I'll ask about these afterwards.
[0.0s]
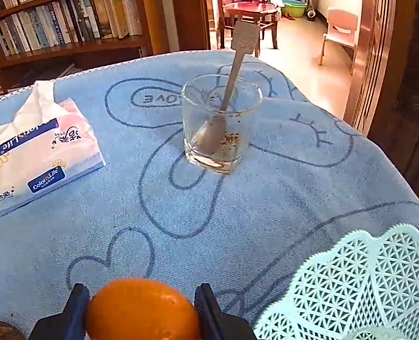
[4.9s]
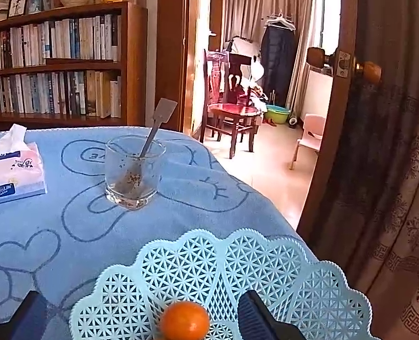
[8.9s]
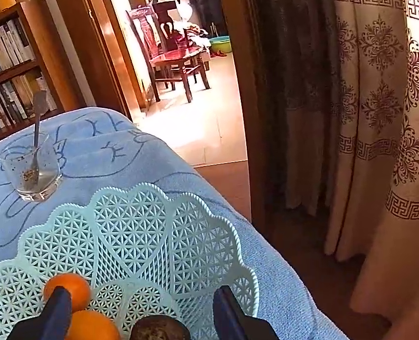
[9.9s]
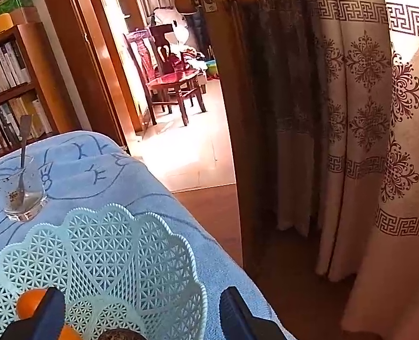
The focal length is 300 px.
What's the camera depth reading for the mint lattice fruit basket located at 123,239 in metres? Depth: 0.233 m.
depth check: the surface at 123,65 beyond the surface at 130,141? yes
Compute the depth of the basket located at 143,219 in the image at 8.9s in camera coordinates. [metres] Close to 0.236 m.
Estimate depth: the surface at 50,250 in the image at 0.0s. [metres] 0.224 m, roughly.
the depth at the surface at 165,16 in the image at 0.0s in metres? Close to 1.163 m.
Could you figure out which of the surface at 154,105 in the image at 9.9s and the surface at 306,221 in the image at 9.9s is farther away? The surface at 154,105 in the image at 9.9s is the farther one.
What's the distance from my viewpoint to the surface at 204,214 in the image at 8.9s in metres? It's about 0.203 m away.
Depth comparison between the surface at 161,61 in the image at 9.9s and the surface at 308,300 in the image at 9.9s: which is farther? The surface at 161,61 in the image at 9.9s, it's more distant.
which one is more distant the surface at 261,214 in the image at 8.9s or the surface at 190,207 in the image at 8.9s The surface at 261,214 in the image at 8.9s is the farther one.
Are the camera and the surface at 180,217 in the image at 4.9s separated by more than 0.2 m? yes
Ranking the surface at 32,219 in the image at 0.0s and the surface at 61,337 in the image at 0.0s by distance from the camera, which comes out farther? The surface at 32,219 in the image at 0.0s, I'd say.
